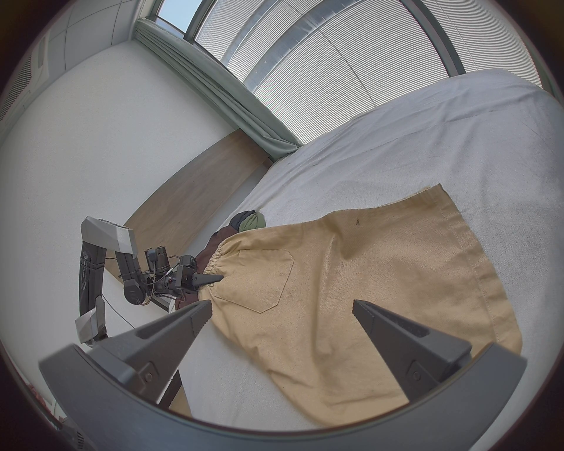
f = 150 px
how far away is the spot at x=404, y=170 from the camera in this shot 230 mm
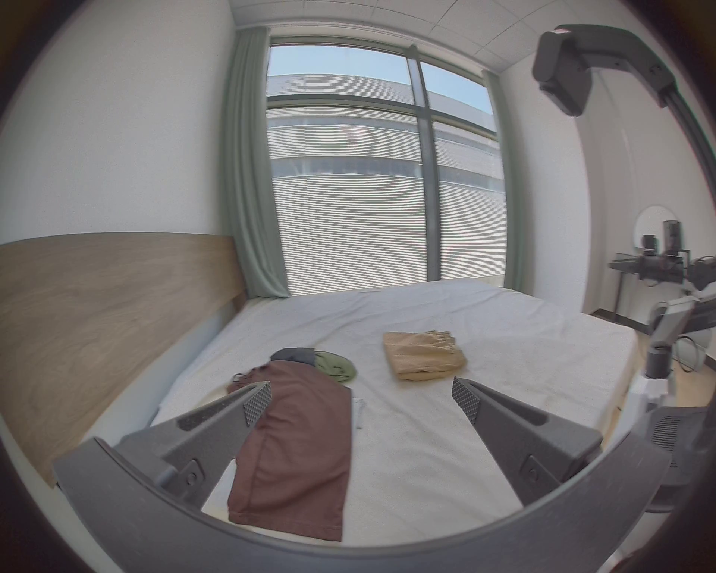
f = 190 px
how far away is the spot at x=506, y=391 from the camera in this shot 392 mm
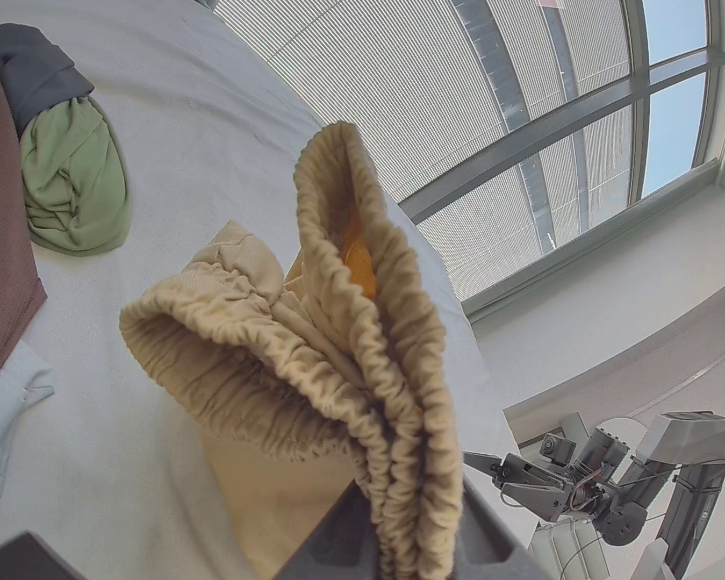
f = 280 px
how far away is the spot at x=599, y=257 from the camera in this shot 1636 mm
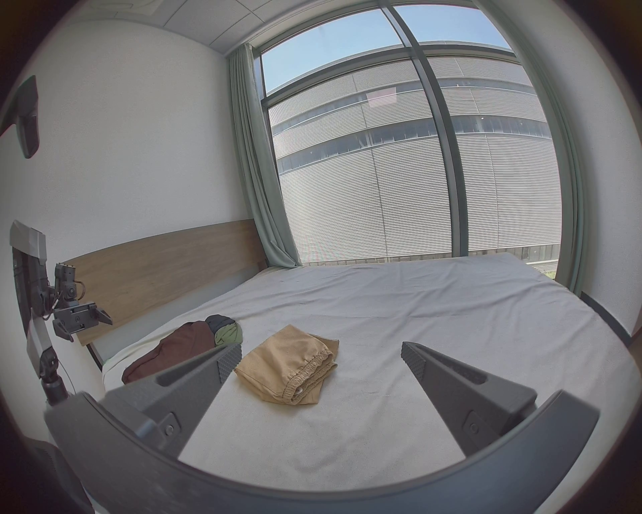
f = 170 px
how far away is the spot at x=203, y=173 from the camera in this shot 1098 mm
